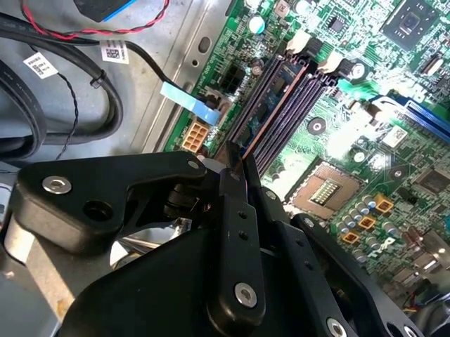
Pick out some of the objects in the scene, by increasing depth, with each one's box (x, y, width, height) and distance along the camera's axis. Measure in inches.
- black cable: [0, 60, 46, 101]; 6.7 in
- black cable: [0, 13, 123, 148]; 6.7 in
- green motherboard: [192, 0, 258, 290]; 7.6 in
- black cable: [118, 239, 35, 16]; 9.0 in
- red and black wire: [402, 292, 16, 20]; 9.1 in

